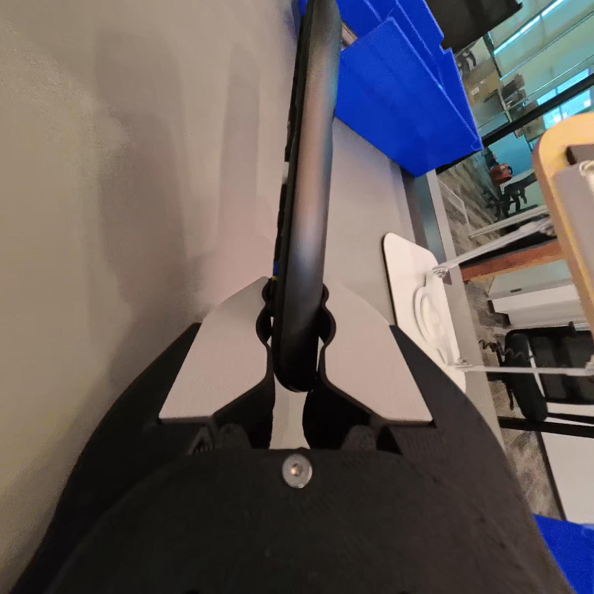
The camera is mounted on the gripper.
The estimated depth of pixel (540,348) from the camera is 172.5 centimeters.
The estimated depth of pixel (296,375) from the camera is 9.1 centimeters.
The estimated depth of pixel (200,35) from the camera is 21.1 centimeters.
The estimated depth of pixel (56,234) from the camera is 12.0 centimeters.
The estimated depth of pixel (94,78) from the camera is 14.9 centimeters.
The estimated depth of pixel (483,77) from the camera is 447.0 centimeters.
